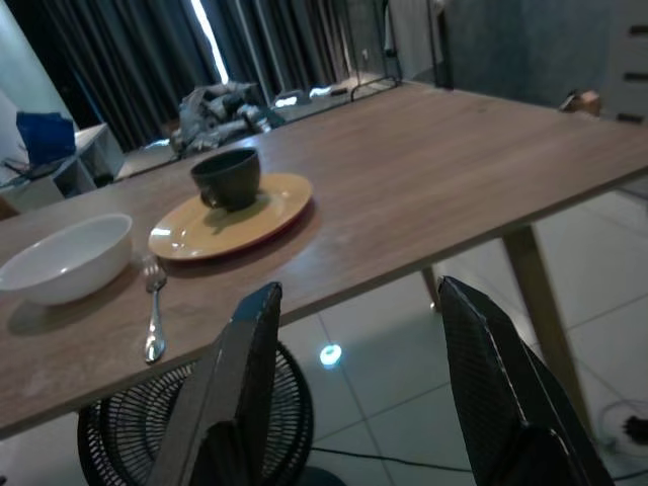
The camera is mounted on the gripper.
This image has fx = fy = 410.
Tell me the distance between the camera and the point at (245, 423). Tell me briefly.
0.070 meters or so.
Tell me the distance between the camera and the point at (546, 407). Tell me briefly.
0.065 meters or so.
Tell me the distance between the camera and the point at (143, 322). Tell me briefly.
0.386 meters or so.
